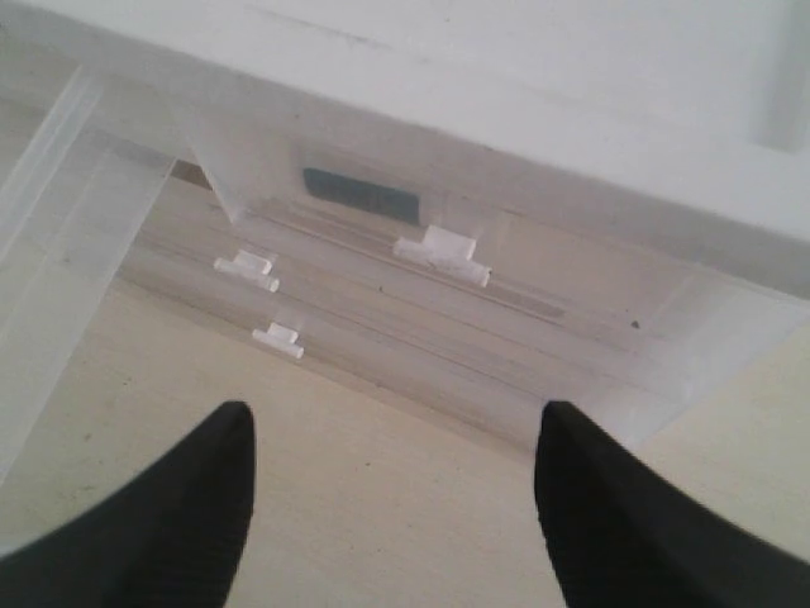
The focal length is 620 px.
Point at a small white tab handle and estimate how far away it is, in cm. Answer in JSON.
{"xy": [446, 252], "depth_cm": 18.5}
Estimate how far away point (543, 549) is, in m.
0.305
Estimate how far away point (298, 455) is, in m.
0.332
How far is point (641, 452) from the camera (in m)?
0.323
